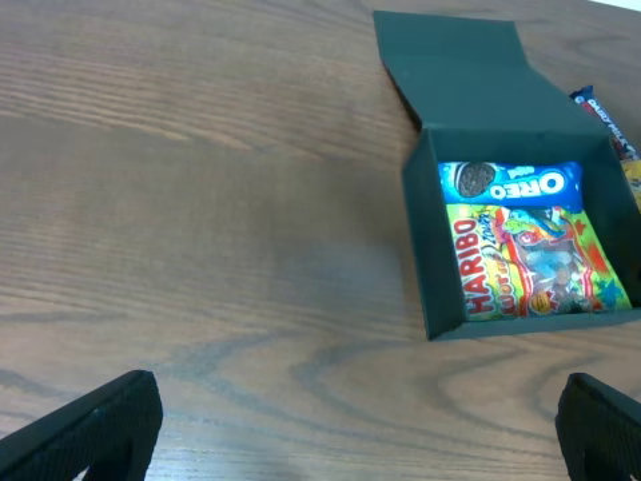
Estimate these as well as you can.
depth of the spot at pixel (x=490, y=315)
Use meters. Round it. Roughly 0.37m.
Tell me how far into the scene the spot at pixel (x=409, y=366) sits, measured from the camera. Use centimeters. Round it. It's about 38cm away.
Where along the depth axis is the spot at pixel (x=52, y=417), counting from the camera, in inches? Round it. The depth is 3in.
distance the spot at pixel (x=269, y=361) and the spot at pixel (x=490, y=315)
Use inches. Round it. Roughly 8in in a straight line.
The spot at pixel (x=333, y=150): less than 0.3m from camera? no
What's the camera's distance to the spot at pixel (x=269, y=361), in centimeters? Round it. It's roughly 37cm from the lens.
